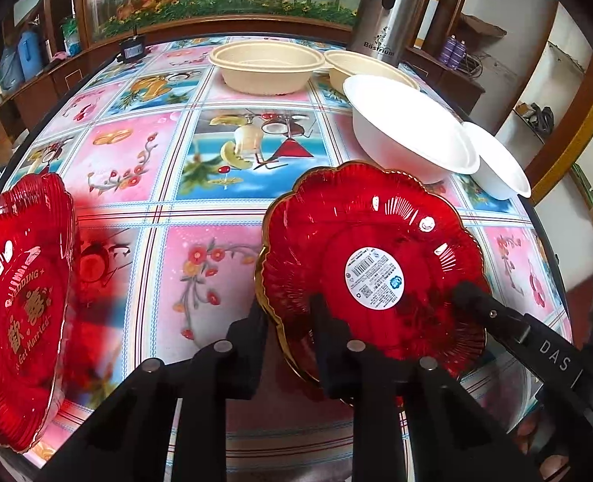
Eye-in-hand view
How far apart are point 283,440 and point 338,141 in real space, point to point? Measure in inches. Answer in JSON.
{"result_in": 9.6}
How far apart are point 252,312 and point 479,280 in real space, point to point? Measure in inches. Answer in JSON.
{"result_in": 6.3}
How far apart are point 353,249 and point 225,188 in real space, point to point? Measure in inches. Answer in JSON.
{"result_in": 4.0}
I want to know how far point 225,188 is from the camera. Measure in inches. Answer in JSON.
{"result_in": 6.7}
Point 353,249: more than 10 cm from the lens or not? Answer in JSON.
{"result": true}
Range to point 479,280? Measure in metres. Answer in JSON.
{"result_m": 0.138}
